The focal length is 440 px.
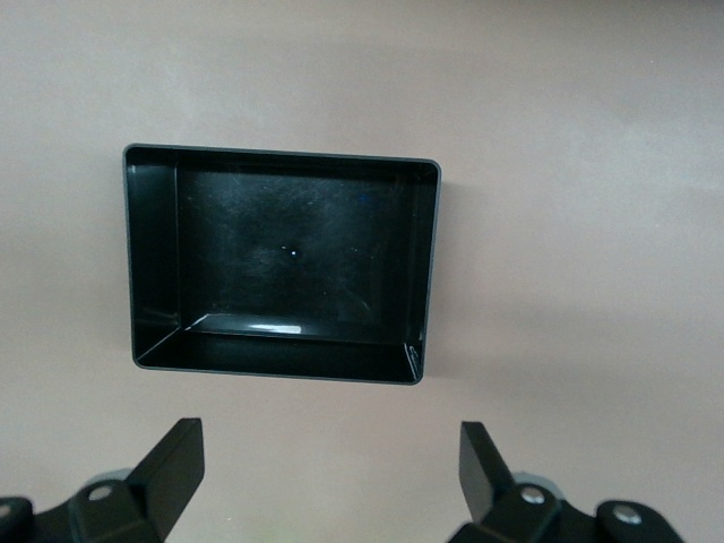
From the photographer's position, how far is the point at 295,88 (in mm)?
515

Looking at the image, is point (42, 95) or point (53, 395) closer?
point (42, 95)

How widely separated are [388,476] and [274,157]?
44.5cm

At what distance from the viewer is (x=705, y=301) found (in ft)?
1.79

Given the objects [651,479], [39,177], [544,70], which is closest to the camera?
[544,70]

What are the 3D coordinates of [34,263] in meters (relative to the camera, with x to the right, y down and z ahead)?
(-0.428, -0.013, 0.562)

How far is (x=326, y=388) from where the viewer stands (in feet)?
1.91

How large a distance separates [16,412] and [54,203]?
29.9cm

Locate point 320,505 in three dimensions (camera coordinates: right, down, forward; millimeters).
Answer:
(-62, 326, 612)

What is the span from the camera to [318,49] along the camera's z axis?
1.662 feet

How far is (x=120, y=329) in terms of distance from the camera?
1.892ft

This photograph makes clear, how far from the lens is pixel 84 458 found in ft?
2.00

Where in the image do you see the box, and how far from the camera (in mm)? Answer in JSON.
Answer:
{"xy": [285, 266], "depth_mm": 555}

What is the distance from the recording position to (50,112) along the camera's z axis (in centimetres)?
52.7

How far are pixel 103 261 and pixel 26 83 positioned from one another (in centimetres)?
22.8

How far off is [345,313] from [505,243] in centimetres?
21.8

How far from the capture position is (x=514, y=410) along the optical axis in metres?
0.58

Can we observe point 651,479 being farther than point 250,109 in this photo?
Yes
